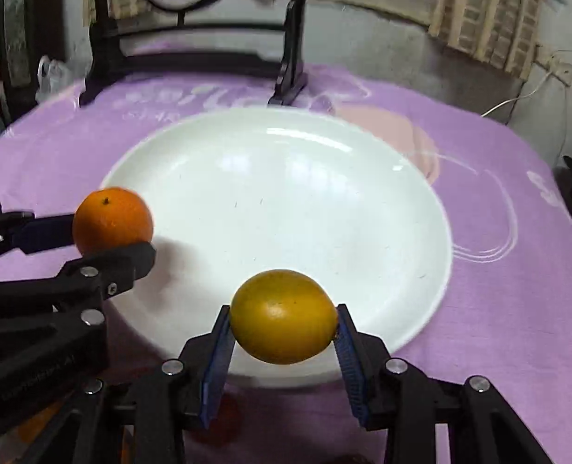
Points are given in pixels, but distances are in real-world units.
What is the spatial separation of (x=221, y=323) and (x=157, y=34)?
436 millimetres

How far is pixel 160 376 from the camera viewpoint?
0.214ft

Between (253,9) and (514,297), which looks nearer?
(514,297)

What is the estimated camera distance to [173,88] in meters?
0.364

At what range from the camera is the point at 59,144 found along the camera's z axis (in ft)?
0.883

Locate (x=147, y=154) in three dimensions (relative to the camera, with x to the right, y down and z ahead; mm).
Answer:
(-118, -67, 219)

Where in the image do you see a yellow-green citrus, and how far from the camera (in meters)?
(283, 314), 0.097 meters

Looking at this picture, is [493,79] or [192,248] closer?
[192,248]

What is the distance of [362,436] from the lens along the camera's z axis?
118 millimetres

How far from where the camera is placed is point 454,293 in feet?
0.574

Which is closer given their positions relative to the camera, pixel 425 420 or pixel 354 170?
pixel 425 420

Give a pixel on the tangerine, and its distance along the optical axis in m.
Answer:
(112, 220), 0.111 m

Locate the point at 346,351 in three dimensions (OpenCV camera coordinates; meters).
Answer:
(0.021, 0.041, 0.091)

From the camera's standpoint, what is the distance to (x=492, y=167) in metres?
0.277

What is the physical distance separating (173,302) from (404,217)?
0.178 metres

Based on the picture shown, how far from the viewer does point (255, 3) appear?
0.744 m

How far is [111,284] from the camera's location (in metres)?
0.093

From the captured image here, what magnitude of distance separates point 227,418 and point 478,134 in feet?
1.453

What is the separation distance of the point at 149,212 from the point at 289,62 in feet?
0.909
